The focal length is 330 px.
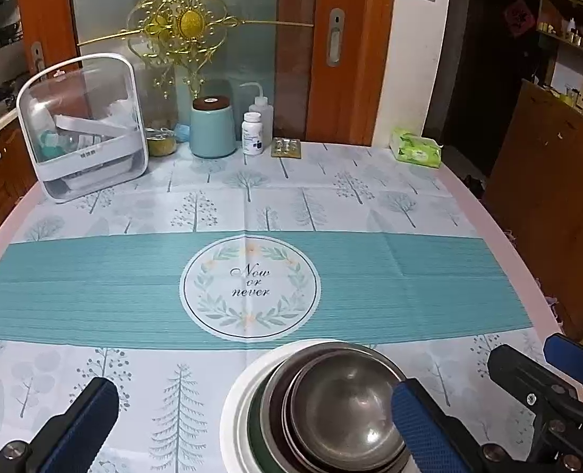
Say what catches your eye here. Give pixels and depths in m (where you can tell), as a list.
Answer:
- green tissue pack [416, 152]: 0.836 m
- clear-lidded white dish box [84, 136]
- teal canister [212, 128]: 0.705 m
- dark green bowl [270, 465]: 0.229 m
- white plate [238, 455]: 0.265 m

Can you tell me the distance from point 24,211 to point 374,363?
76.5 centimetres

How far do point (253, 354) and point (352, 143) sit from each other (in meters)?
0.700

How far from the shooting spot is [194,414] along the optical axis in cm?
30.7

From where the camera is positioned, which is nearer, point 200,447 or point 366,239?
point 200,447

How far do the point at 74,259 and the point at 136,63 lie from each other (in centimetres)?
56.0

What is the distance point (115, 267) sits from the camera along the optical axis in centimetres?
46.1

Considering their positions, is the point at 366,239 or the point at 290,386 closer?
the point at 290,386

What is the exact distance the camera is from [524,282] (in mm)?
538

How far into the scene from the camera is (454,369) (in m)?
0.383

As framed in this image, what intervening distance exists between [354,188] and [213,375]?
19.54 inches

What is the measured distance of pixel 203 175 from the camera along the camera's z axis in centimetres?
68.7

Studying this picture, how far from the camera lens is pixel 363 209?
63.9cm

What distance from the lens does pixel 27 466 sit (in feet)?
0.153

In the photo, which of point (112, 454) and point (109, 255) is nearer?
point (112, 454)

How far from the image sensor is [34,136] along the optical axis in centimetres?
48.0

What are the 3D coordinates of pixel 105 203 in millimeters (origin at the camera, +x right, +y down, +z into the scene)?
(-377, -81, 594)

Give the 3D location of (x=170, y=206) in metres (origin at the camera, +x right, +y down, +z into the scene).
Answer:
(-0.229, -0.063, 0.595)
